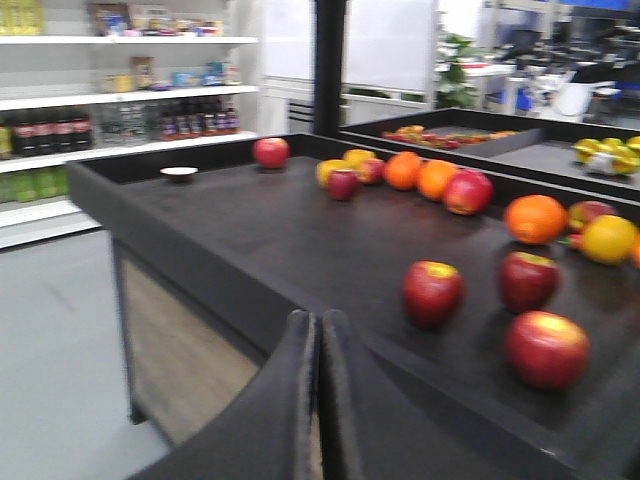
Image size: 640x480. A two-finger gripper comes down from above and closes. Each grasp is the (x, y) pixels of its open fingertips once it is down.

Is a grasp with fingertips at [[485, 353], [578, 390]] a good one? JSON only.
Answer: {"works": false, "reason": "misses"}

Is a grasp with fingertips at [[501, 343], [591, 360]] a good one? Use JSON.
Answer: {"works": true}

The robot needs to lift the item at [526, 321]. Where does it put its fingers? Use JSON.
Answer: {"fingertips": [[499, 339], [593, 364]]}

